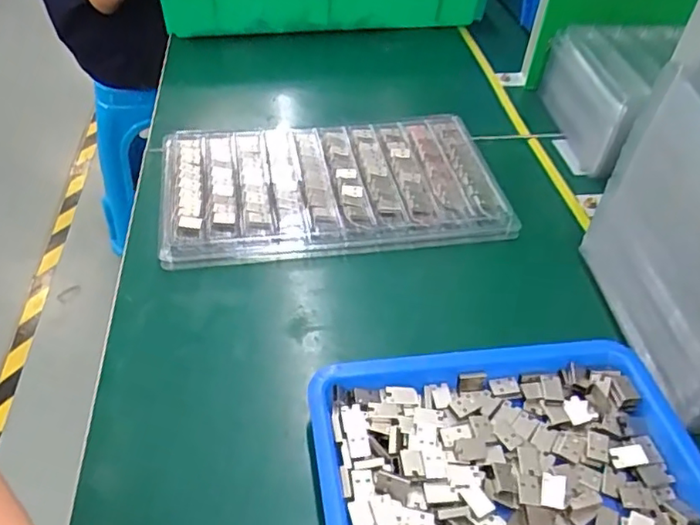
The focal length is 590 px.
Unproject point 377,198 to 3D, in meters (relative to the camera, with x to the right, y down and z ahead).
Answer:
(0.023, -0.056, 0.516)

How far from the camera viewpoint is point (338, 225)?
1.618 ft

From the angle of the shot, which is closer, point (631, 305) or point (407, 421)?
point (407, 421)

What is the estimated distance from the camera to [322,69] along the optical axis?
2.410ft

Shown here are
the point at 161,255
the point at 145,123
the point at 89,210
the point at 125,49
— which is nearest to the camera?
the point at 161,255

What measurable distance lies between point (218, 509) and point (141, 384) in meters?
0.10

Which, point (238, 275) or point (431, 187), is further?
point (431, 187)

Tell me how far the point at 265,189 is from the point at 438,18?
19.36 inches

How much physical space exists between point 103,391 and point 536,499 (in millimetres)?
277

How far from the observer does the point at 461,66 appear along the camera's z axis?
70.6 cm

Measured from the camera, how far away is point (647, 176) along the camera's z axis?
43.6 cm

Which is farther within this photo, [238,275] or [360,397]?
[238,275]

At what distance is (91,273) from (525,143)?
145.2 cm

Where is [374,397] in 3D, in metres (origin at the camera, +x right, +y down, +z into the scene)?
(0.015, 0.086, 0.375)

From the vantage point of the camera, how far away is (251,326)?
42.7 cm

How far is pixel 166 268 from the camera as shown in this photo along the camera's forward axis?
0.46 metres

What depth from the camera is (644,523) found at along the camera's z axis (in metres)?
0.33

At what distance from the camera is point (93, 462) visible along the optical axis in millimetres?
351

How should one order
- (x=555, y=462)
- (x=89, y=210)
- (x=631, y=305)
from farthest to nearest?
(x=89, y=210)
(x=631, y=305)
(x=555, y=462)

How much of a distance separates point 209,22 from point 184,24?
34mm

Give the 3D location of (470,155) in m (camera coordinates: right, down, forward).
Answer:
(0.111, -0.100, 0.556)

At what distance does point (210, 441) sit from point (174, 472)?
2.9 centimetres

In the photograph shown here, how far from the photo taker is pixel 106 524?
328 millimetres
